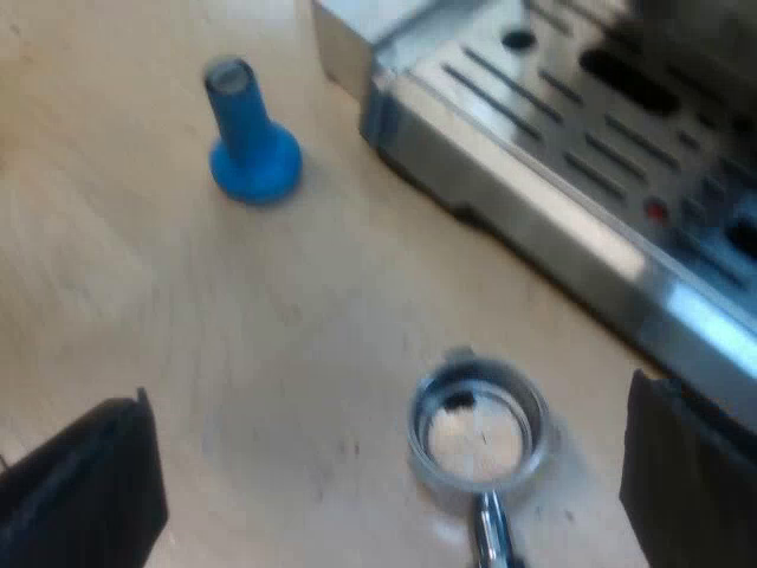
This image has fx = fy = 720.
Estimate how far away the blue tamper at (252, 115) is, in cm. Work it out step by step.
Real size ≈ 7.8 cm
Endpoints: (248, 64), (259, 205)
Size in the image = √((259 − 248)² + (205 − 64)²) = 141 px
Depth = focal length × real size ÷ size in the image = 720 × 7.8 ÷ 141 = 39.8 cm
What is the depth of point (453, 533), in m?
0.315
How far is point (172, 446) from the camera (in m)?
0.338
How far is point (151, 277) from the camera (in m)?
0.383
